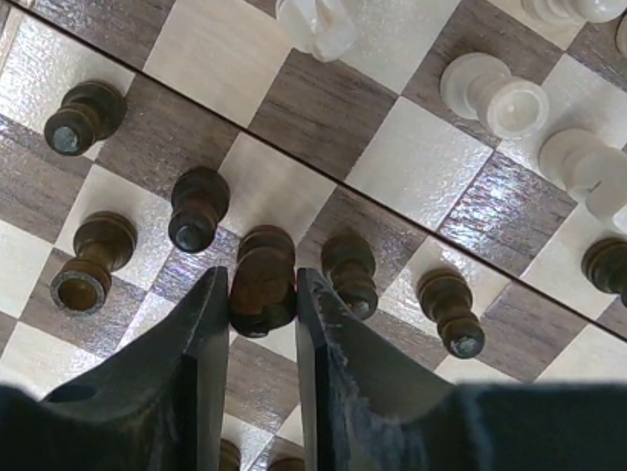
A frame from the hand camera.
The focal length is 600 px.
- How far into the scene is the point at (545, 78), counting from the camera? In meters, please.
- 0.16 m
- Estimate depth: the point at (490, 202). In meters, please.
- 0.17 m
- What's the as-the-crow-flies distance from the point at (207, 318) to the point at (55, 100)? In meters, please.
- 0.08 m
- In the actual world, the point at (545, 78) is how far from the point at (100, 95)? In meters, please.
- 0.11 m
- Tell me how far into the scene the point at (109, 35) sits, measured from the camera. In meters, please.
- 0.14 m
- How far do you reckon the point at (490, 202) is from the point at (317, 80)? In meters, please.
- 0.06 m
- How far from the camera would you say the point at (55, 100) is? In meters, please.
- 0.15 m
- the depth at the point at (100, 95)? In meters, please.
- 0.14 m
